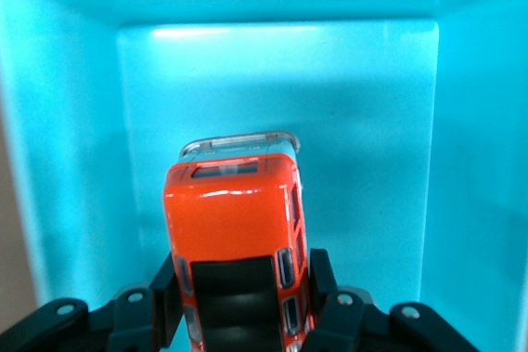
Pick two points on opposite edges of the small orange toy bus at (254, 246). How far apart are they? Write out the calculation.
True size: about 4.7 cm
Edge pixels: (173, 253), (305, 243)
Size in the image = sqrt((305 - 173)^2 + (253 - 243)^2) = 132 px
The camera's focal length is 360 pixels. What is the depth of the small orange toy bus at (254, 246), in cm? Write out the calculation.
Distance = focal length * true size / size in the image = 360 * 4.7 / 132 = 12.8 cm
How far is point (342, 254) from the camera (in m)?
0.271
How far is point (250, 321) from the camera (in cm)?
12.6
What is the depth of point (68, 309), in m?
0.107
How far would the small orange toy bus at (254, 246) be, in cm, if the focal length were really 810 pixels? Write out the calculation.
Distance = focal length * true size / size in the image = 810 * 4.7 / 132 = 28.8 cm
